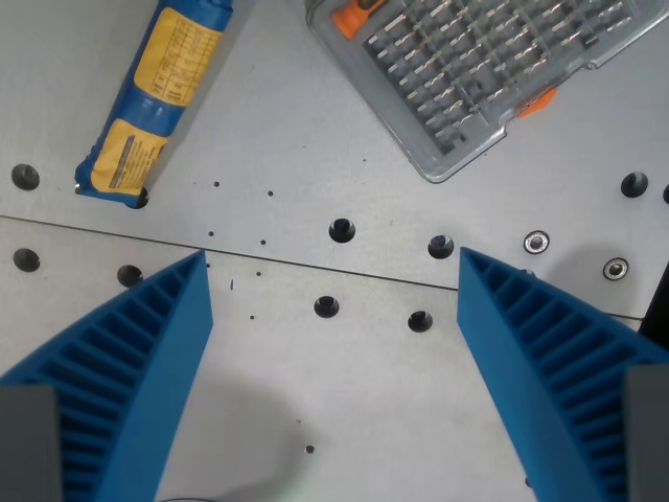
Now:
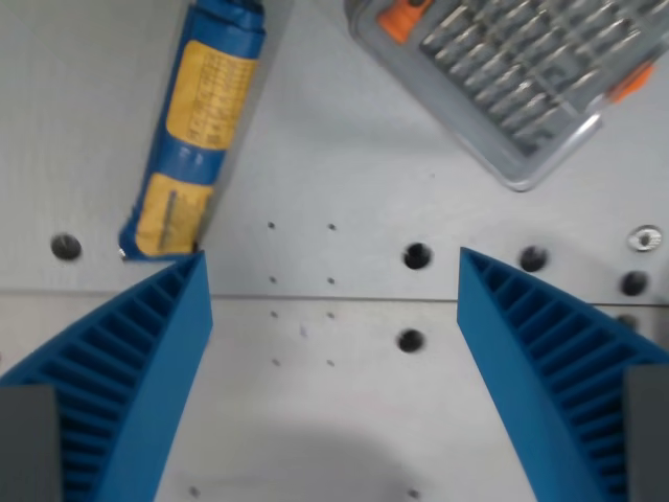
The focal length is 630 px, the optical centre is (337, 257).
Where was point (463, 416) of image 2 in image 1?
[366, 382]
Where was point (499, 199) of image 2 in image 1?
[418, 189]
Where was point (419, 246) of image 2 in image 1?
[344, 221]
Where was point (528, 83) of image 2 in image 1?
[451, 90]
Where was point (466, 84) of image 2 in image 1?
[400, 83]
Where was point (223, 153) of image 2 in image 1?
[181, 109]
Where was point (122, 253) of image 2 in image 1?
[78, 188]
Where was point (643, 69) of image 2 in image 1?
[546, 93]
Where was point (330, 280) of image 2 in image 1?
[263, 242]
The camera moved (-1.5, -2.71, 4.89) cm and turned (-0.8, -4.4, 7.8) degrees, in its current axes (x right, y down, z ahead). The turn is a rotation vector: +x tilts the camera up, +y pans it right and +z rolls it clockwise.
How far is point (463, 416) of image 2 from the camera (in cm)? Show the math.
Same point in image 1: (366, 382)
Lens distortion: small
Corrected for the turn = (366, 382) rotated by (0.8, 4.4, -7.8) degrees = (431, 365)
Shift in y = 365 - 416 = -51 px
Pixels from centre = 365 - 257 = 108 px
Depth = (focal length × move down - pixels from centre × move ahead) / shift = (630 × (-2.71) - 108 × 4.89) / (-51) = (-1707.3 - 528.12) / (-51) = -2235.42 / (-51) = 43.8 cm
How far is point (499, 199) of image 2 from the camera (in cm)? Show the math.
Same point in image 1: (418, 189)
Lens distortion: small
Corrected for the turn = (418, 189) rotated by (0.8, 4.4, -7.8) degrees = (457, 165)
Shift in x = 457 - 499 = -42 px
Pixels from centre = 457 - 337 = 120 px
Depth = (focal length × move right - pixels from centre × move ahead) / shift = (630 × (-1.5) - 120 × 4.89) / (-42) = (-945 - 586.8) / (-42) = -1531.8 / (-42) = 36.5 cm
